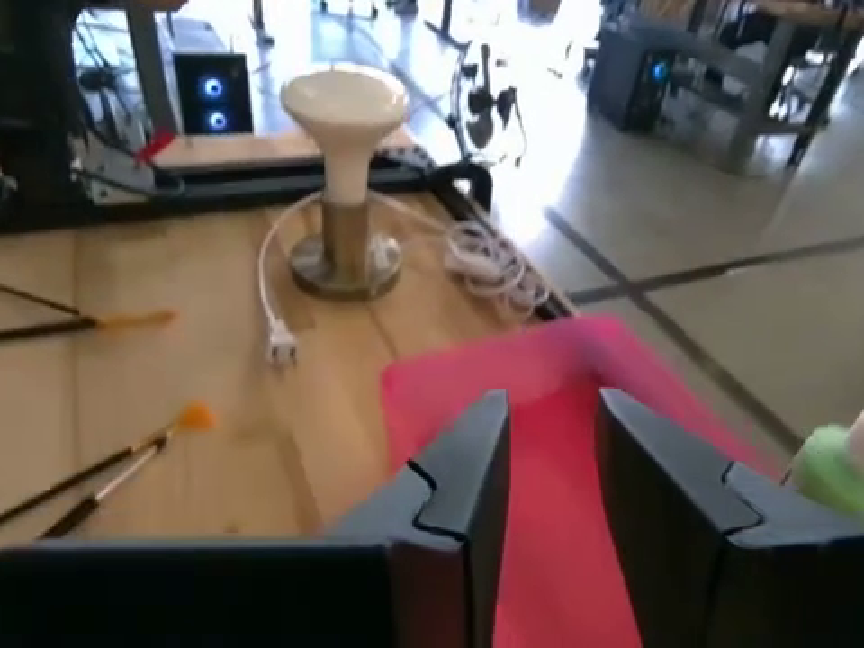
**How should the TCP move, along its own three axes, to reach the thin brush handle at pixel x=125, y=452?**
Move 24.6 cm left, 14.6 cm down and 20.8 cm forward.

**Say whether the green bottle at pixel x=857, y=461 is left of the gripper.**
No

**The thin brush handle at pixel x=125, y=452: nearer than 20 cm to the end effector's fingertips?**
No

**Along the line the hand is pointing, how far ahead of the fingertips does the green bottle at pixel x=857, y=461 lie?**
11.2 cm in the pointing direction.

